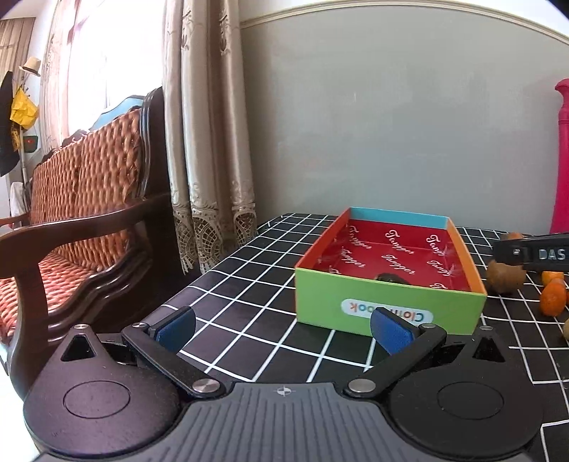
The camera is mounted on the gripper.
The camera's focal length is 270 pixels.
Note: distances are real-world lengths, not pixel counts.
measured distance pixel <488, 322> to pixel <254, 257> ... 33.3 centimetres
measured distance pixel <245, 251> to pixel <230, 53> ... 48.7 centimetres
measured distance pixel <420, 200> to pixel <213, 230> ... 49.6 centimetres
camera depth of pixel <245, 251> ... 43.3 centimetres
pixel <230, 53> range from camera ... 51.5 centimetres
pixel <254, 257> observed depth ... 40.7 centimetres
